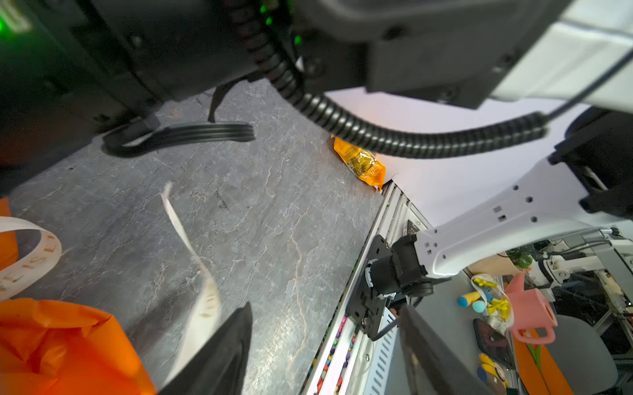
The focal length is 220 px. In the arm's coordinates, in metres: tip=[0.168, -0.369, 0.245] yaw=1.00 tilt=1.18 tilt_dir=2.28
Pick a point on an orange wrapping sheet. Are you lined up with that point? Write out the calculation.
Orange wrapping sheet: at (67, 351)
Where the gripper would land if it went straight down: (197, 351)
Error right in the image ≈ -0.103 m
Error up in the image ≈ -0.002 m
Image right, in the arm's axes = (cos(yaw), sin(yaw)) = (cos(1.00), sin(1.00)) = (0.540, 0.841)
Image up, in the arm's axes = (-sin(yaw), cos(yaw)) = (-0.841, 0.540)
Move = error right × image right + error up × image up = -0.103 × (0.540, 0.841) + (-0.002) × (-0.841, 0.540) = (-0.054, -0.088) m
New position = tip + move = (0.168, -0.369) + (-0.054, -0.088) = (0.114, -0.457) m
Length of the move = √((-0.054)² + (-0.088)²) = 0.103 m
Lined up (within 0.02 m)? 0.103 ≥ 0.02, so no
